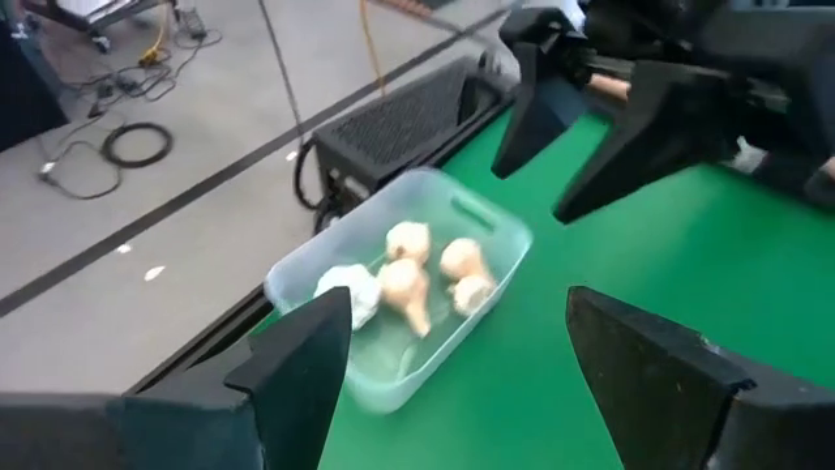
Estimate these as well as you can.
In this picture, the garlic bulb at (405, 278) is left of the gripper or right?
=> left
Measure how far the small white garlic-like bulb at (474, 287) is from the gripper's fingertips.
=> 288mm
Is the garlic bulb at (405, 278) beyond where the jaws end up after a 200mm advance along their pointing direction? True or false?
=> true
